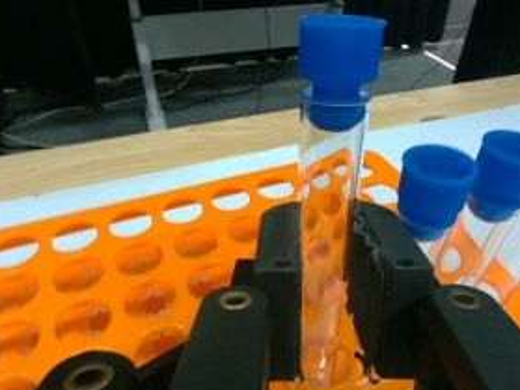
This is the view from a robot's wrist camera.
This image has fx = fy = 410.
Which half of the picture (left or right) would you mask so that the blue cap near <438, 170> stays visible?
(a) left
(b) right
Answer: (a)
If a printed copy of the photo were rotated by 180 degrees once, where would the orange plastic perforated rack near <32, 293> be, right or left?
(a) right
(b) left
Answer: (a)
